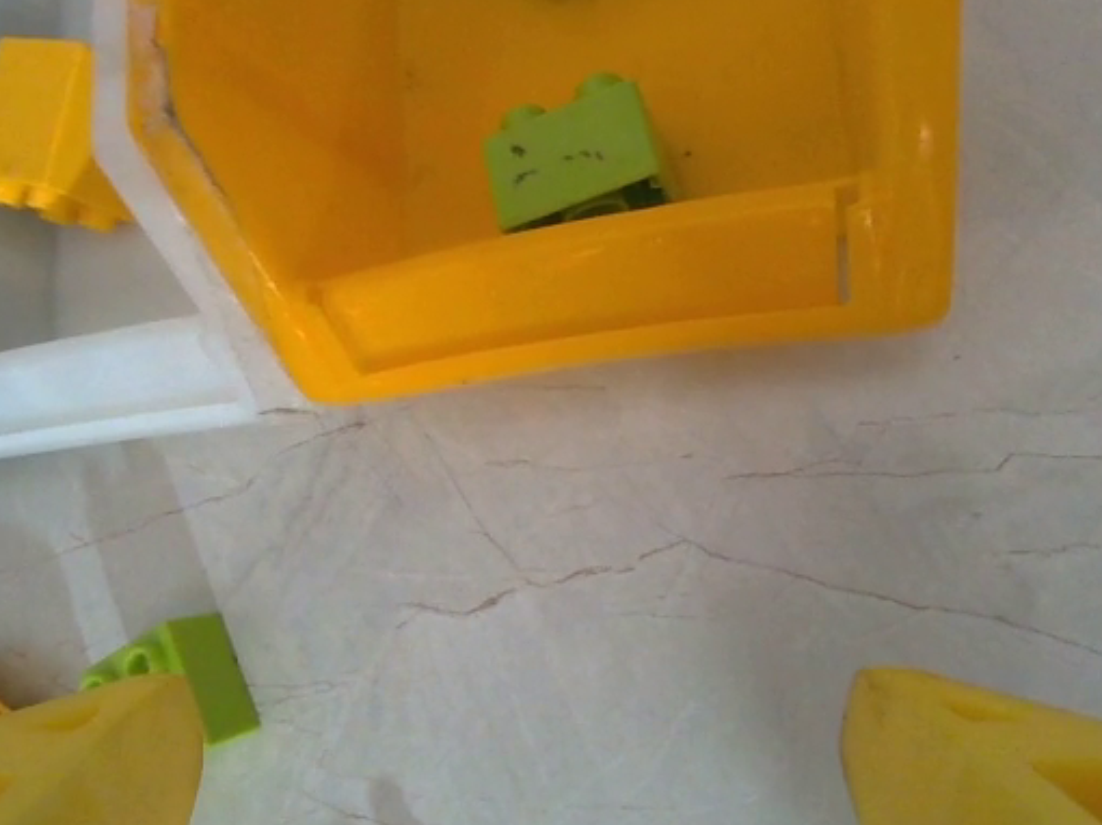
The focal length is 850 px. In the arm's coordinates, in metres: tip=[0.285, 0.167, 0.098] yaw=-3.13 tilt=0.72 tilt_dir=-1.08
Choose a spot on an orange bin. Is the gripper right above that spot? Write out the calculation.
Orange bin: at (621, 299)
Spot straight below the gripper: (679, 633)
Gap right in the picture ≈ 0.001 m
Gap up in the picture ≈ 0.059 m
Picture right, in the arm's axes = (cos(yaw), sin(yaw)) = (cos(-3.13), sin(-3.13)) = (-1.000, -0.012)
Picture up, in the arm's axes = (-sin(yaw), cos(yaw)) = (0.012, -1.000)
Move = gap right × picture right + gap up × picture up = 0.001 × (-1.000, -0.012) + 0.059 × (0.012, -1.000) = (0.000, -0.059) m
Goal = tip + move = (0.285, 0.167) + (0.000, -0.059) = (0.285, 0.108) m
Distance to move = √(0.000² + (-0.059)²) = 0.059 m
Lined up (within 0.02 m)? 0.059 ≥ 0.02, so no
